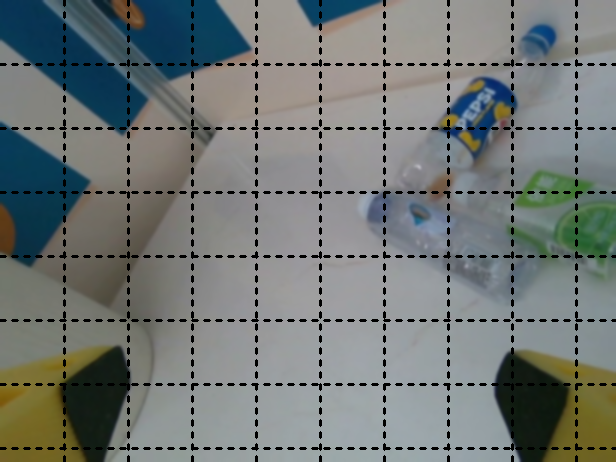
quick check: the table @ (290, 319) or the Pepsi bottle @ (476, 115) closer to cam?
the Pepsi bottle

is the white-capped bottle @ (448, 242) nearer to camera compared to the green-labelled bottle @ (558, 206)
no

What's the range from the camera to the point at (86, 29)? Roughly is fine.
around 663 mm

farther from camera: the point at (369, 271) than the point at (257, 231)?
no

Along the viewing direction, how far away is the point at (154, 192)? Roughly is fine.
around 785 mm

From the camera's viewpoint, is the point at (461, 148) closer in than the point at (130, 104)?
yes

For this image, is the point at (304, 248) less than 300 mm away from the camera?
no

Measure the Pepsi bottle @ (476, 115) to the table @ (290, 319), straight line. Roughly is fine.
around 294 mm

